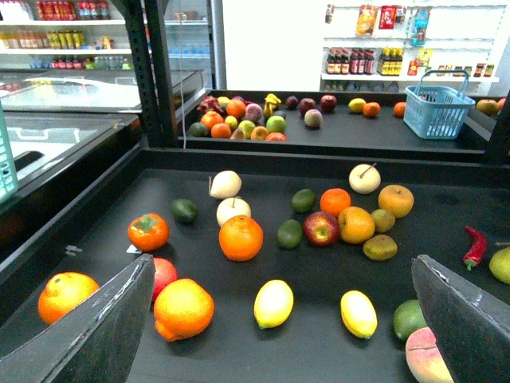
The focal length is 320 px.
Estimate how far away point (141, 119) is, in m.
1.106
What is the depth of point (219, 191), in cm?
92.0
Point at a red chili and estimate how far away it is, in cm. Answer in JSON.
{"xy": [475, 246], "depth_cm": 75.6}
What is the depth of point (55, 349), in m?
0.063
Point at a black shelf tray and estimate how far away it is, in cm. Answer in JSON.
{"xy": [319, 351], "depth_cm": 52.6}
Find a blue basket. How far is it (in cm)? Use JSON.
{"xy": [438, 108], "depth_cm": 146.0}
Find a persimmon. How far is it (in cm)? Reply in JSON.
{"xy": [148, 231], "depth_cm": 71.0}
